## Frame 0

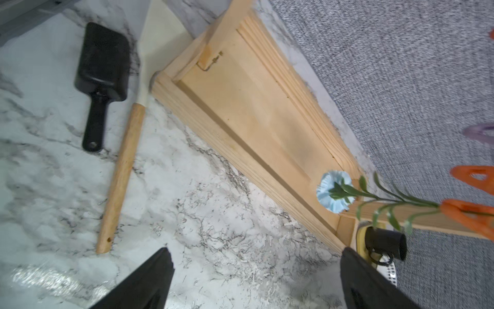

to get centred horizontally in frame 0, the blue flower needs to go left.
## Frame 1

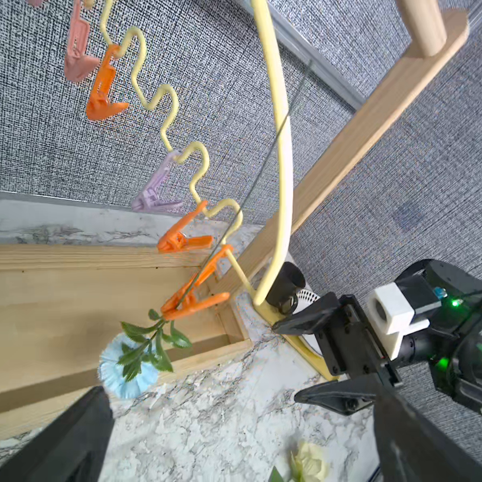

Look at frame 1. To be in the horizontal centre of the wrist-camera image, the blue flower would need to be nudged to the right.
